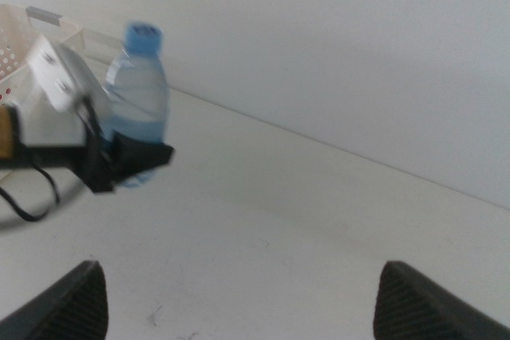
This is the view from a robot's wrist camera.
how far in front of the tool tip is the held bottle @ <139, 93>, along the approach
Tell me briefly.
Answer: 0.283 m or so.
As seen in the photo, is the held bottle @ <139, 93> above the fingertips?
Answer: Yes.
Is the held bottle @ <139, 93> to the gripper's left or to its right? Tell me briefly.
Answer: Left, judging by the image.
